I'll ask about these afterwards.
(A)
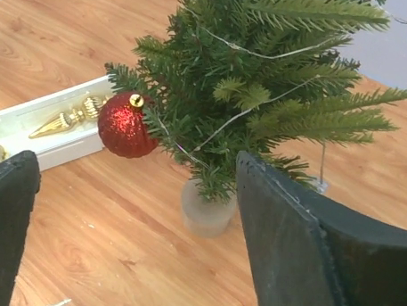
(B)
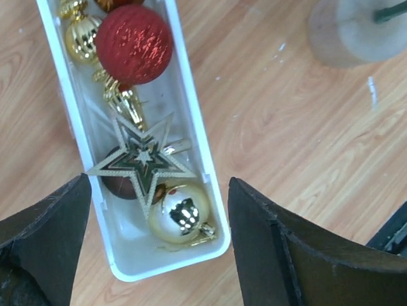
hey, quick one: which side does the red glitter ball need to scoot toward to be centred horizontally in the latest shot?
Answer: right
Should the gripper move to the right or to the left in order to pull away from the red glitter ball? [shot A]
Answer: right
